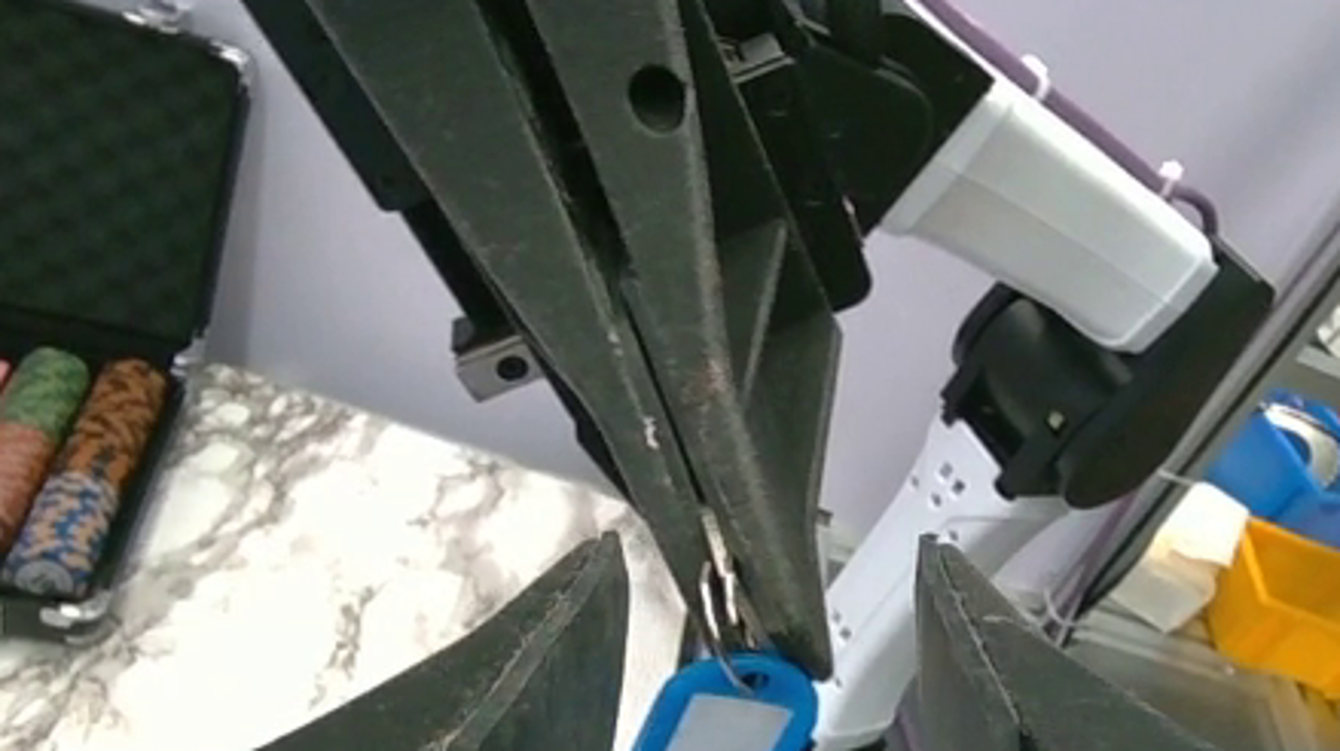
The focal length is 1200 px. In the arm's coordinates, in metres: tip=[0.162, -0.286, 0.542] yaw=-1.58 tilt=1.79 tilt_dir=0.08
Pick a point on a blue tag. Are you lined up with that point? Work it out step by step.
Blue tag: at (721, 743)
Spot straight below the gripper: (739, 629)
Gap right in the picture ≈ 0.003 m
Gap up in the picture ≈ -0.005 m
Picture right, in the arm's axes = (cos(yaw), sin(yaw)) = (cos(-1.58), sin(-1.58)) = (-0.009, -1.000)
Picture up, in the arm's axes = (-sin(yaw), cos(yaw)) = (1.000, -0.009)
Move = gap right * picture right + gap up * picture up = 0.003 * (-0.009, -1.000) + (-0.005) * (1.000, -0.009) = (-0.005, -0.003) m
Target = tip + move = (0.162, -0.286) + (-0.005, -0.003) = (0.157, -0.289) m
Distance to move = sqrt((-0.005)^2 + (-0.003)^2) = 0.006 m
Lined up (within 0.02 m)? 0.006 < 0.02, so yes
